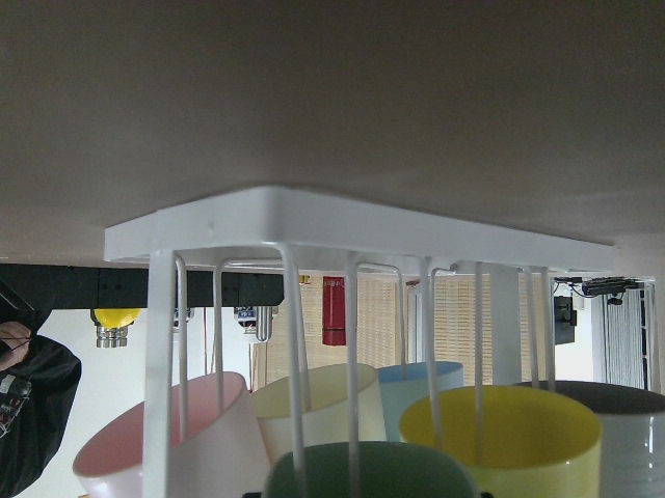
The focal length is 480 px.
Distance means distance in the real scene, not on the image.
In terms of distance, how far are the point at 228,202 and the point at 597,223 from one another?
0.138 metres

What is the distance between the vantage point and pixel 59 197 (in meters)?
0.138

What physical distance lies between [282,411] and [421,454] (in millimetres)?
89

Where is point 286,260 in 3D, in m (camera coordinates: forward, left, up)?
(0.148, 0.014, -0.003)

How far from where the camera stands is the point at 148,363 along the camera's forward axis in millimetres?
161

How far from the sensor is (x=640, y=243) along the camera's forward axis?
24.9cm

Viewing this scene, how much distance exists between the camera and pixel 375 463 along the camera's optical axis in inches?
6.94

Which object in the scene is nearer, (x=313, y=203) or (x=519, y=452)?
(x=313, y=203)

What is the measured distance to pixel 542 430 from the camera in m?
0.200

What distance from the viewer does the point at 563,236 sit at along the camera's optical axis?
217mm

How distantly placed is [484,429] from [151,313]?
0.149m

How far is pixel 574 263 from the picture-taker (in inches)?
8.96

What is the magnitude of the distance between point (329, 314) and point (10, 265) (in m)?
0.494

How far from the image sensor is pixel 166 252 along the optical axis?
0.519 ft

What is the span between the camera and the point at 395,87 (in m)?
0.061

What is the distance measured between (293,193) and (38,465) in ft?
5.541

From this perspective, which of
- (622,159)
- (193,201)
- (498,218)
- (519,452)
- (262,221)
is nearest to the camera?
(622,159)

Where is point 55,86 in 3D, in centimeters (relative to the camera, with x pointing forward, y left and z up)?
(6.2, 3.6, 2.1)

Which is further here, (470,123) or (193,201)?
(193,201)

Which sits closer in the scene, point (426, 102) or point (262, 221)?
point (426, 102)

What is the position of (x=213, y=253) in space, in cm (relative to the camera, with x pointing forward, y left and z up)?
(23.2, 5.7, -0.1)

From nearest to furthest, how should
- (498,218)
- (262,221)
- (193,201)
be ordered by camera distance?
1. (262,221)
2. (193,201)
3. (498,218)
